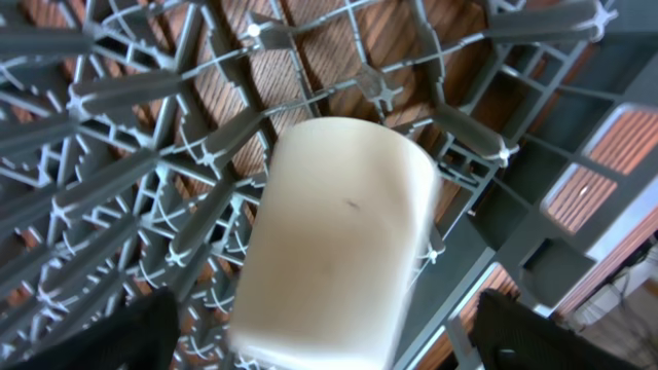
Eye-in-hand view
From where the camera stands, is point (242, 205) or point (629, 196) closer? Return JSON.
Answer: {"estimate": "point (629, 196)"}
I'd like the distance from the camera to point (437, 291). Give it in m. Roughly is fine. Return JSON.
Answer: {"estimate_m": 0.22}
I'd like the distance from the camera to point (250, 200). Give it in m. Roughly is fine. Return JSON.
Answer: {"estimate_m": 0.23}
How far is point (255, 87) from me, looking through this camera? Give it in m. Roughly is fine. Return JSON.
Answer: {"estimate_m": 0.21}
